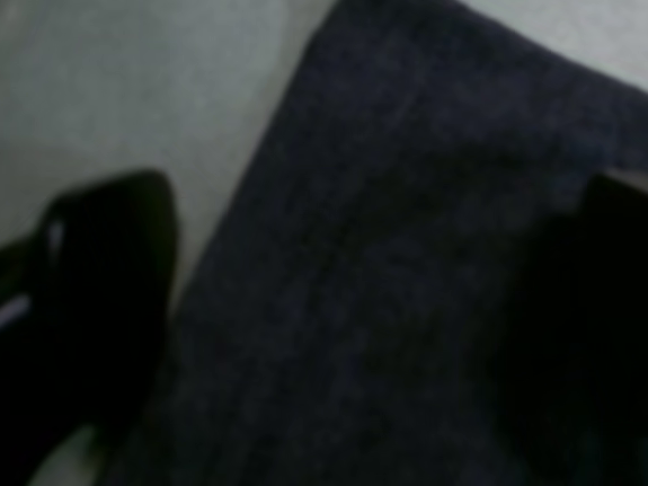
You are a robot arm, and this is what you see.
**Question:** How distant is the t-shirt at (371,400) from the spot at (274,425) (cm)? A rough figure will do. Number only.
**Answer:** 2

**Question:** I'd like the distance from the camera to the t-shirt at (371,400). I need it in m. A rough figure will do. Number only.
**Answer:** 0.11

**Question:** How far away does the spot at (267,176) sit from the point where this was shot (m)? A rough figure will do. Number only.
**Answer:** 0.13

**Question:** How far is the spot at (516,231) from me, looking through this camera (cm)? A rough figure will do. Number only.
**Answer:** 12

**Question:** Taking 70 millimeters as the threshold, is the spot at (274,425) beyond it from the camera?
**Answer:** Yep.

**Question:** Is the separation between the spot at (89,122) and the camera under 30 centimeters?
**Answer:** Yep.

